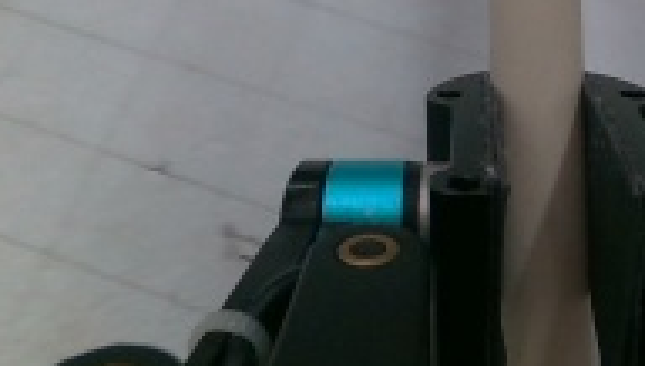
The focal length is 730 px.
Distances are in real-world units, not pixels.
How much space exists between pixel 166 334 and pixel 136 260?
0.046ft

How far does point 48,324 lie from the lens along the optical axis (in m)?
0.14

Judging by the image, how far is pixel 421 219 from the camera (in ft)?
0.26

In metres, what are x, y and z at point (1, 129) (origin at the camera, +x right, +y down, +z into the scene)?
(-0.058, -0.011, 0.147)

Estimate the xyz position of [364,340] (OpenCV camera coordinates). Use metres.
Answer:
(0.004, 0.012, 0.060)

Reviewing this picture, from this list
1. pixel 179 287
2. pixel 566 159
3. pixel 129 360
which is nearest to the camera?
pixel 129 360

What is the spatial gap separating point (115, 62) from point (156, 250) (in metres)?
0.04

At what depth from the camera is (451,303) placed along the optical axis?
0.253 feet

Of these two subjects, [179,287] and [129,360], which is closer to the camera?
[129,360]

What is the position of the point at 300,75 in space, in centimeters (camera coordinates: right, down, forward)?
(-0.4, -2.0, 14.0)

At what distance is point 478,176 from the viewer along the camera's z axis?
0.240 ft

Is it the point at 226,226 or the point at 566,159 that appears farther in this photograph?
the point at 226,226

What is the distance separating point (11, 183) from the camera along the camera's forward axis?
5.69 inches

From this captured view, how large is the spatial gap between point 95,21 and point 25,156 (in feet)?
0.09

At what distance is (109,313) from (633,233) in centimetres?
9.5

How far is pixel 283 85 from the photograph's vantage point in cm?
14.0

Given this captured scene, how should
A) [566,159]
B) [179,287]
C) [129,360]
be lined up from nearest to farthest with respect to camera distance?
1. [129,360]
2. [566,159]
3. [179,287]

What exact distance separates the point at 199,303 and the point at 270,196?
0.02 metres

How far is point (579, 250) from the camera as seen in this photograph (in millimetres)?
88

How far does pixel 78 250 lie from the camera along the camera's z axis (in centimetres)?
13.9

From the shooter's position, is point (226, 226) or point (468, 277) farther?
point (226, 226)

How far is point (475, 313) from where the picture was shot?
77mm
